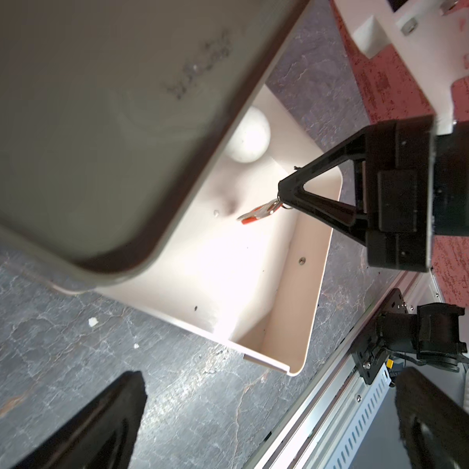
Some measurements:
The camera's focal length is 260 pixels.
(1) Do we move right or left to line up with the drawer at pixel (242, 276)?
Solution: To line up with the drawer at pixel (242, 276), the gripper must shift left.
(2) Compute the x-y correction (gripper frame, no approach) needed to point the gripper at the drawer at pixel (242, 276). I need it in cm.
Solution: Aligning the claw with the drawer at pixel (242, 276) in the gripper's frame takes 3cm left and 6cm down.
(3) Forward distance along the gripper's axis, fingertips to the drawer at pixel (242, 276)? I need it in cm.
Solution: Depth-wise, along the approach, the drawer at pixel (242, 276) lies in front of the fingers by 14cm.
